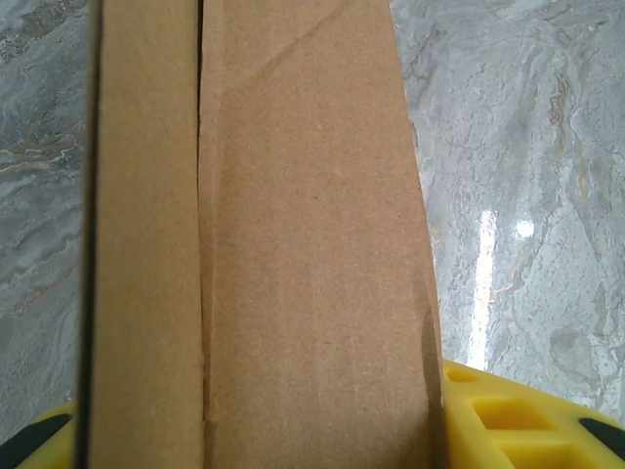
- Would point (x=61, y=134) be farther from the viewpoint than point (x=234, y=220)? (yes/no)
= yes
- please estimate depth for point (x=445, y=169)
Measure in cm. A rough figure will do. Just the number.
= 28
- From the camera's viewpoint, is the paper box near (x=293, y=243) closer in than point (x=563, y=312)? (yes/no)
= yes
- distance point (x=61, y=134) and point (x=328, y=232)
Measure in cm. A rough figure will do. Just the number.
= 27
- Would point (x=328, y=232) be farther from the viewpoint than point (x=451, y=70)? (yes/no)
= no
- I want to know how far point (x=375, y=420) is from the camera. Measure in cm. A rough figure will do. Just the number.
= 7
